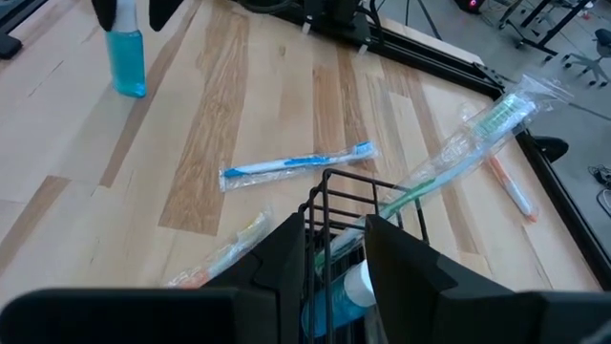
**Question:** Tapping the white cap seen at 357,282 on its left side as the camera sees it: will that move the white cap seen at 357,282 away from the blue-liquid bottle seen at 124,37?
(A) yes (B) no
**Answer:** A

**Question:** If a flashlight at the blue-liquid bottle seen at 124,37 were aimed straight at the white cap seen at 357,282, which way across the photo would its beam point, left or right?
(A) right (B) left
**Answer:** A

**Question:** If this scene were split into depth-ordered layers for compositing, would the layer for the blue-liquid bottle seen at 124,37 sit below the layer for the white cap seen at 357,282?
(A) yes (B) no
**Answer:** A

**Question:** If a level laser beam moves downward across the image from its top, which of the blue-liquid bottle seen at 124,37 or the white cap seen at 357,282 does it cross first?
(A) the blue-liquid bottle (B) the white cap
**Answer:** A

